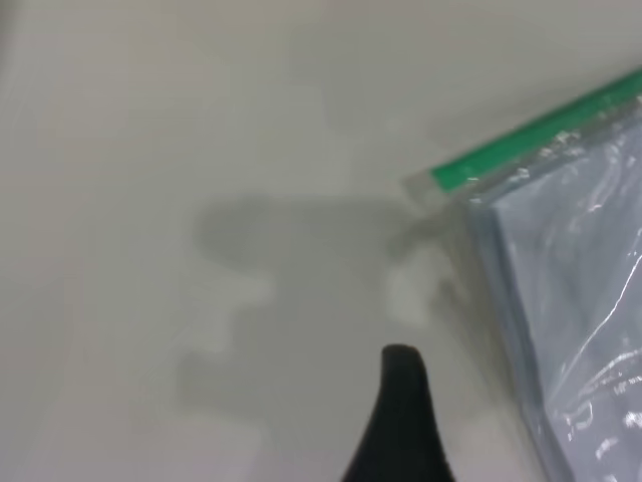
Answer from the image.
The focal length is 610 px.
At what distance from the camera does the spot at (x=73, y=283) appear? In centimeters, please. 29.0 cm
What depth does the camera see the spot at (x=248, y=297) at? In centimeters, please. 29.0 cm
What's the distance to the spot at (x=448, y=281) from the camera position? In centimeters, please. 29.0 cm
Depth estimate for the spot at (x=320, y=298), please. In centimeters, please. 29.0 cm
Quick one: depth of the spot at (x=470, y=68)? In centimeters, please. 29.6 cm
